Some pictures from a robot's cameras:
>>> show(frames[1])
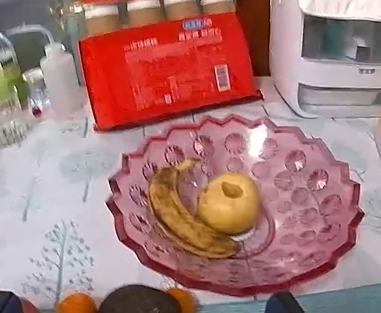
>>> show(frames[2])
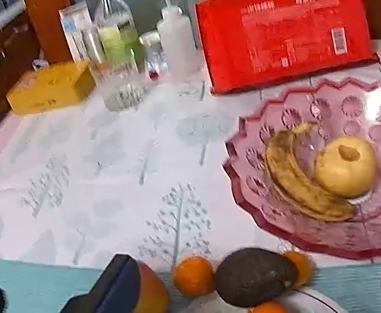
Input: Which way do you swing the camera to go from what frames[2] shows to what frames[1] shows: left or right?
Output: right
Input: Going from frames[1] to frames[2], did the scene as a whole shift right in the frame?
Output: yes
